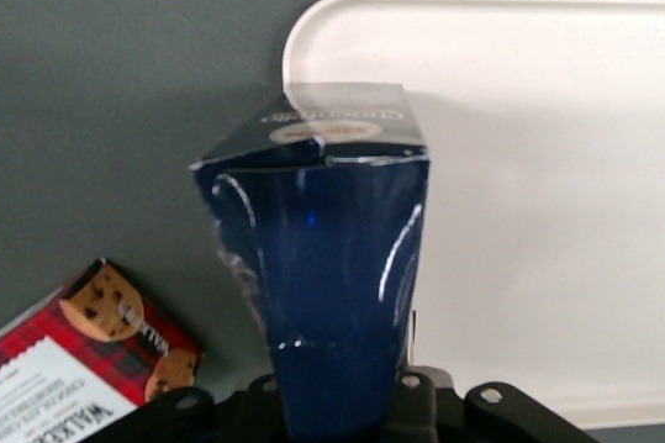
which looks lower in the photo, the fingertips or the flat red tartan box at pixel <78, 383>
the flat red tartan box at pixel <78, 383>
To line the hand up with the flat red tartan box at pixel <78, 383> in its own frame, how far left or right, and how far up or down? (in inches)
4.6 in left; 1.5 in down
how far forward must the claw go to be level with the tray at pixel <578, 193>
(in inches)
3.7 in
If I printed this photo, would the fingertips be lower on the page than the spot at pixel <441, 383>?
no
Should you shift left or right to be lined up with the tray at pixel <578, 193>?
right
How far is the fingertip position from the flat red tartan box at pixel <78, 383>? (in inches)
5.0 in
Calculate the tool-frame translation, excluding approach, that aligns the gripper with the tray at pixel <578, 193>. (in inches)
4.5 in right; 1.3 in up
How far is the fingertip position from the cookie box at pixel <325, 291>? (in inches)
3.4 in
